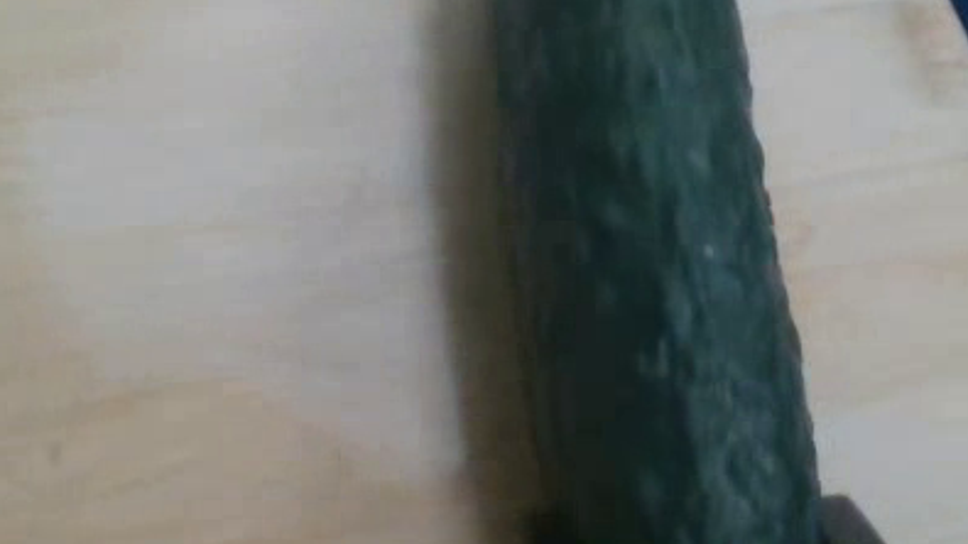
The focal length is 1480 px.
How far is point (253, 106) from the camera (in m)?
0.232
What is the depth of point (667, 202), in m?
0.181
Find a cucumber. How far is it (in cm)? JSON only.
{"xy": [672, 422], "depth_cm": 17.0}
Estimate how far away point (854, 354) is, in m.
0.236
